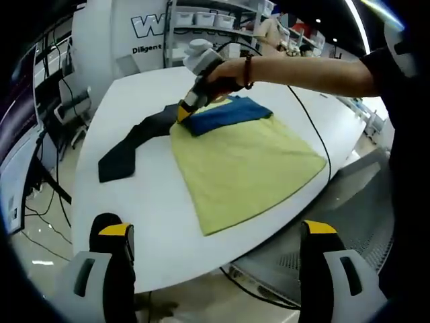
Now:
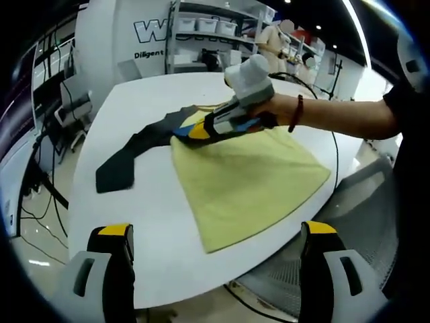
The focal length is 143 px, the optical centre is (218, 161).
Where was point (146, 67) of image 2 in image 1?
[145, 62]
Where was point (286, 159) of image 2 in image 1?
[282, 147]
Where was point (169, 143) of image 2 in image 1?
[168, 133]
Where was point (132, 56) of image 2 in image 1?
[130, 51]
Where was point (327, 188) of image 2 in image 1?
[323, 176]
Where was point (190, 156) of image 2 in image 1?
[188, 145]
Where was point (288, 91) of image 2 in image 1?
hidden
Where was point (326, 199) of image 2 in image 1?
[322, 186]
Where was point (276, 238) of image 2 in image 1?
[272, 222]
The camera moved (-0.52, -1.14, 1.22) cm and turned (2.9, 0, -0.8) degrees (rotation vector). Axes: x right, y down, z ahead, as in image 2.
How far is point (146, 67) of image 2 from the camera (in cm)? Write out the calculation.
In image 1: (145, 62)
Lens distortion: too large to triangulate
Depth ≈ 188.5 cm
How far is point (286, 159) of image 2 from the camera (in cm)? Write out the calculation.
In image 1: (282, 147)
Lens distortion: too large to triangulate
Depth ≈ 33.2 cm
